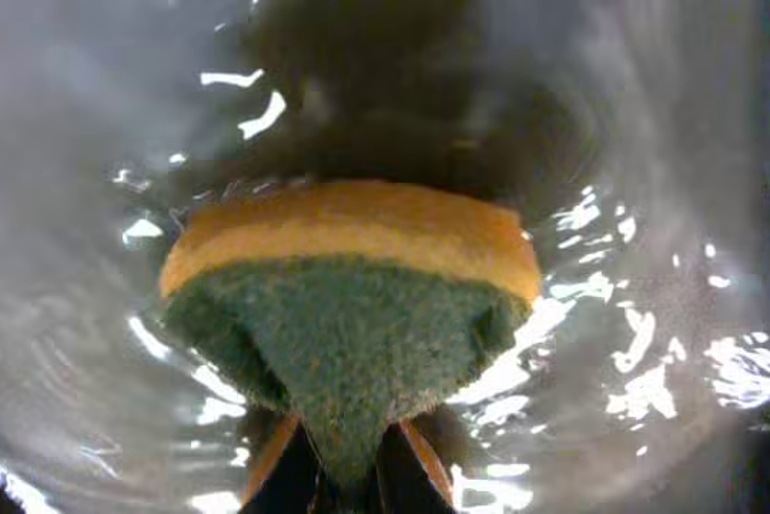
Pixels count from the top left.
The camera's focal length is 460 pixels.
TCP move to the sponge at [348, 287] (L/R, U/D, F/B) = right: 0.0 inches, up: 1.4 inches, back: 0.3 inches
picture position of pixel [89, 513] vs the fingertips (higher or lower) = lower
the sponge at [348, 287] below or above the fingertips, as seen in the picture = above
